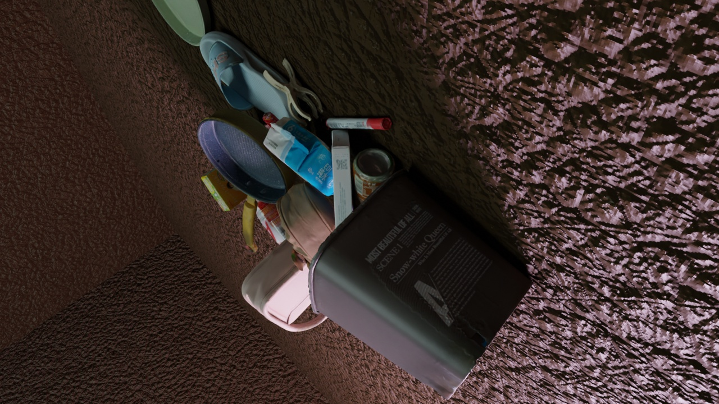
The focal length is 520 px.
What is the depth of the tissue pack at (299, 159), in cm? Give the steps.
Opposite edges: (263, 118), (333, 175)
Actual size across the line of sight ~ 14.0 cm
Size in pixels = sqrt((333 - 263)**2 + (175 - 118)**2) = 90 px
Distance from the camera = focal length * actual size / size in pixels = 520 * 14.0 / 90 = 80.9 cm
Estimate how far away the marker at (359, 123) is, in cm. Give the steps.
Opposite edges: (325, 123), (392, 123)
Actual size across the line of sight ~ 9.1 cm
Size in pixels = 392 - 325 = 67 px
Distance from the camera = focal length * actual size / size in pixels = 520 * 9.1 / 67 = 70.6 cm
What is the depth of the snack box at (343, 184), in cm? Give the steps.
Opposite edges: (340, 129), (344, 219)
Actual size across the line of sight ~ 13.1 cm
Size in pixels = sqrt((344 - 340)**2 + (219 - 129)**2) = 90 px
Distance from the camera = focal length * actual size / size in pixels = 520 * 13.1 / 90 = 75.7 cm
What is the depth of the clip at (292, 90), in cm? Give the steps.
Opposite edges: (282, 62), (318, 116)
Actual size across the line of sight ~ 9.6 cm
Size in pixels = sqrt((318 - 282)**2 + (116 - 62)**2) = 65 px
Distance from the camera = focal length * actual size / size in pixels = 520 * 9.6 / 65 = 76.8 cm
